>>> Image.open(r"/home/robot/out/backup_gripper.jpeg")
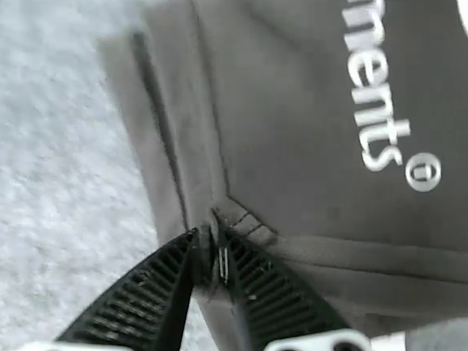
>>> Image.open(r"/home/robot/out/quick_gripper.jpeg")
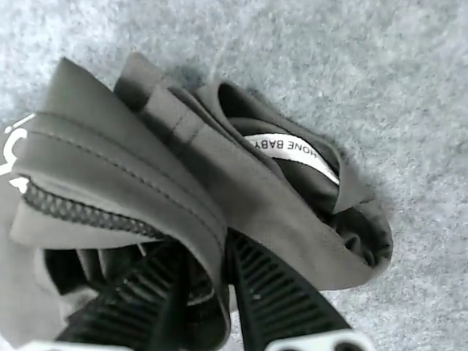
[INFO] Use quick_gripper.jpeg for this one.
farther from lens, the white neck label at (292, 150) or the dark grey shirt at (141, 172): white neck label
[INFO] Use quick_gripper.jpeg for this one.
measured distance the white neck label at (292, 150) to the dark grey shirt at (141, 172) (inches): 2.7
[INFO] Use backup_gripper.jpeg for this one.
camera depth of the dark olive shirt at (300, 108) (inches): 5.3
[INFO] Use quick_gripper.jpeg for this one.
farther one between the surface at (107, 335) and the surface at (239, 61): surface at (239, 61)
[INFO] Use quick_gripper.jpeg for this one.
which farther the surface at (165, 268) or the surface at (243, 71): surface at (243, 71)
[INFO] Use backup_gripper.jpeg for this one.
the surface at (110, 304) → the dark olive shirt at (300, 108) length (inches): 3.6
